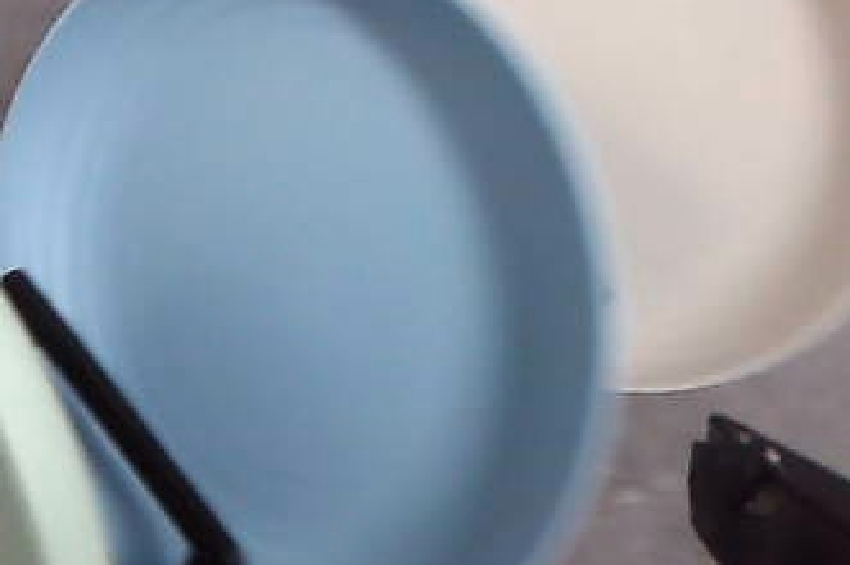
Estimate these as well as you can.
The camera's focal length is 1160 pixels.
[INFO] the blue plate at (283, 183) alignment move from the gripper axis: left by 1 cm / down by 4 cm
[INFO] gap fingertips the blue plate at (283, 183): 22 cm
